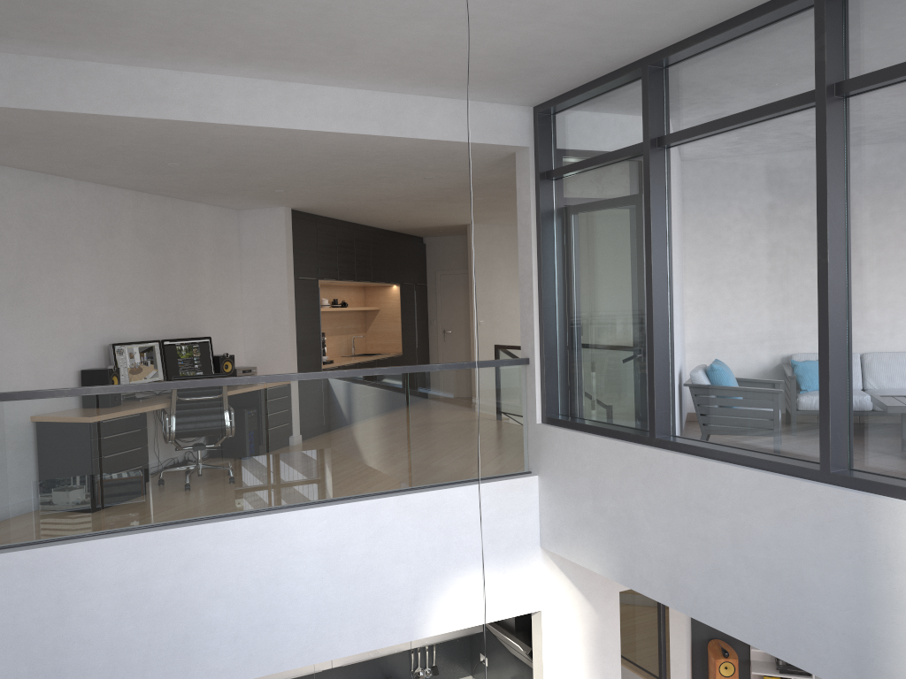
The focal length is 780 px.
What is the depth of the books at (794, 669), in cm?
844.3
